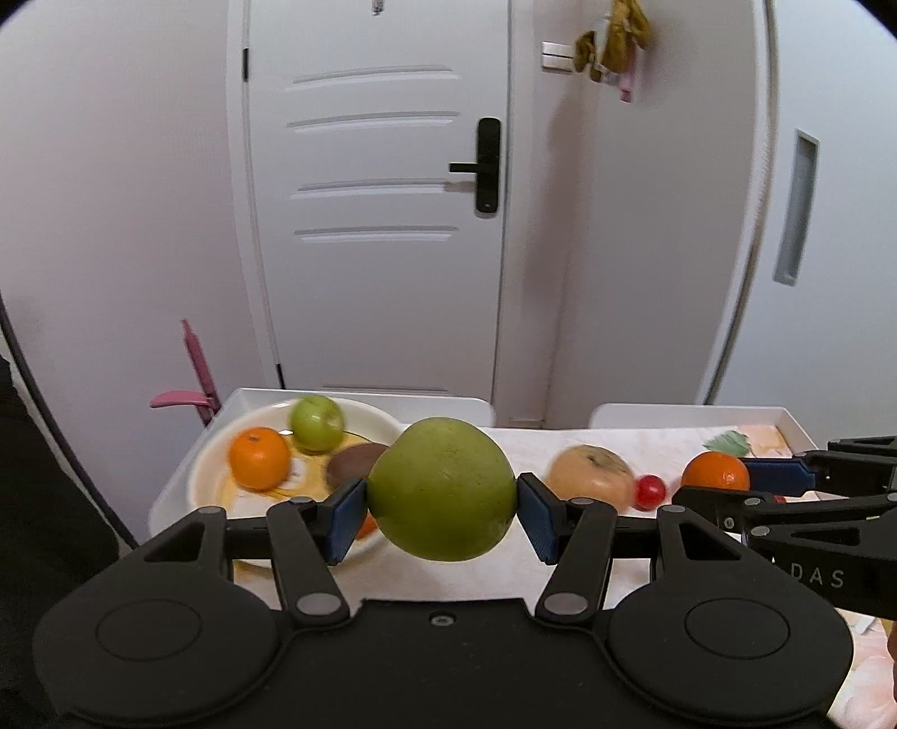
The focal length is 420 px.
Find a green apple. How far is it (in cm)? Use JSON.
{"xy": [443, 489], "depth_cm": 12.6}
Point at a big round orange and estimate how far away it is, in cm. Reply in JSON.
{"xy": [259, 459], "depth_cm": 32.0}
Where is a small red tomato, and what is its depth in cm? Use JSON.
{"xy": [649, 487], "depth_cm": 32.7}
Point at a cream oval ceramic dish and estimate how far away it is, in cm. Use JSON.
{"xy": [210, 484], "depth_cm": 32.0}
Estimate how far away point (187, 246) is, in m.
0.890
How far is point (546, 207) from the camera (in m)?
1.088
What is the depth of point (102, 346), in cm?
62.8
